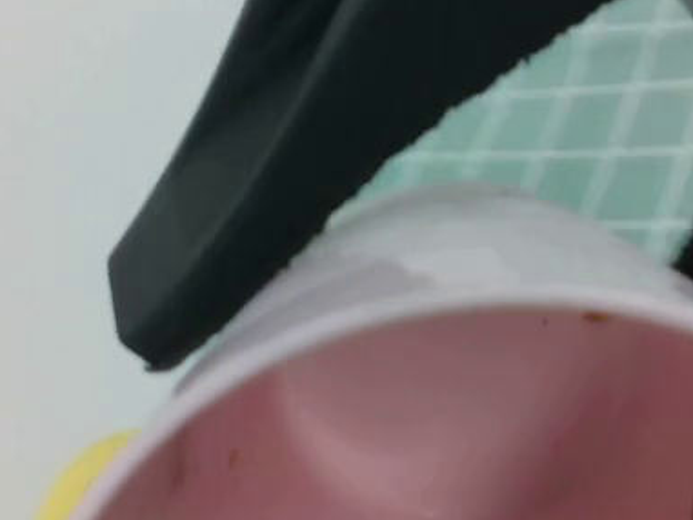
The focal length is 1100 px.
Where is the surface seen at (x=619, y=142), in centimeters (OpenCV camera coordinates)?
(13.4, -5.8, 54.1)

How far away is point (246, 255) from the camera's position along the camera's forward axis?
0.116 metres

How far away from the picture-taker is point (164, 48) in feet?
1.848

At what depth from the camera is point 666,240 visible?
0.485 metres

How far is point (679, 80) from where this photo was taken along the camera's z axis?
54.9 cm

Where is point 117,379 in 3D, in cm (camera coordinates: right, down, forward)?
(-11.4, 5.9, 55.9)

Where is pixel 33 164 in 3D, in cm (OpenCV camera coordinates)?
(-14.2, -4.4, 50.7)

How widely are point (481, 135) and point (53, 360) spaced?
0.246 metres

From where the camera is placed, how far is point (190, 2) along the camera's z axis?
0.574 meters

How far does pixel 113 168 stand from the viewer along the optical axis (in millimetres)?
544

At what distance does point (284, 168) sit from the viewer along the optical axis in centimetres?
10.9

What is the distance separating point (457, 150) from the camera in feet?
1.928

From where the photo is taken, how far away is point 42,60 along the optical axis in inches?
19.94

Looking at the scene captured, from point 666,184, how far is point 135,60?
0.864 ft
